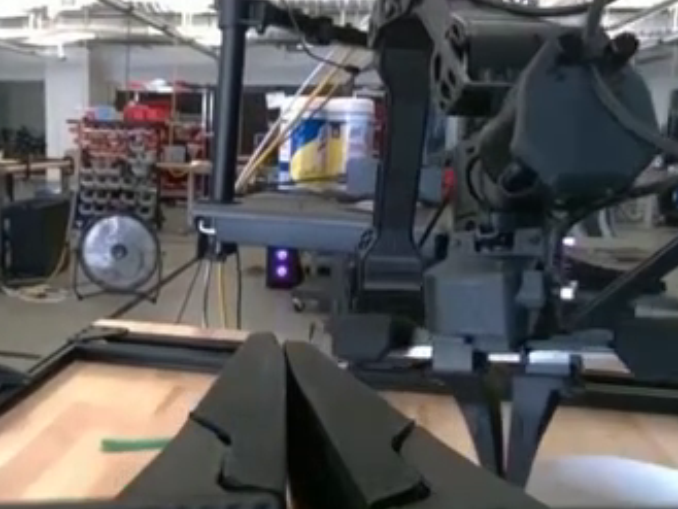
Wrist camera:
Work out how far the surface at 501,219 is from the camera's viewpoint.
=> 0.35 m
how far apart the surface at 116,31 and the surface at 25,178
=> 1.17 m
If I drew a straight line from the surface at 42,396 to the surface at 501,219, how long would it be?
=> 0.39 m
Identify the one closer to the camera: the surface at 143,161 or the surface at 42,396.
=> the surface at 42,396
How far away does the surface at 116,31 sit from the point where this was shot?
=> 4.27 m
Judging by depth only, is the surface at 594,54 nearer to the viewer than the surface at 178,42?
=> yes
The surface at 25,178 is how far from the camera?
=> 3.93 m
